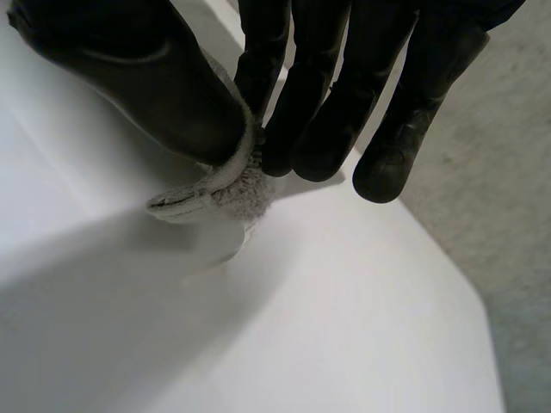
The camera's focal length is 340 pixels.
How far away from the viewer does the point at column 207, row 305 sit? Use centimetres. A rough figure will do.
~20 cm.
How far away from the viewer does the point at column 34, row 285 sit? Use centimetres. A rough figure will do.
~14 cm.
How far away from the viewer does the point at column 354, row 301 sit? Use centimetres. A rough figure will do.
~30 cm.
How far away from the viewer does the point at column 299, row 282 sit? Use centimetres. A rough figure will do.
~26 cm.
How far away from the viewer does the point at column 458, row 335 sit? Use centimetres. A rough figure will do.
~42 cm.
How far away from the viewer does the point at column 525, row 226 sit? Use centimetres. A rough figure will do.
~56 cm.
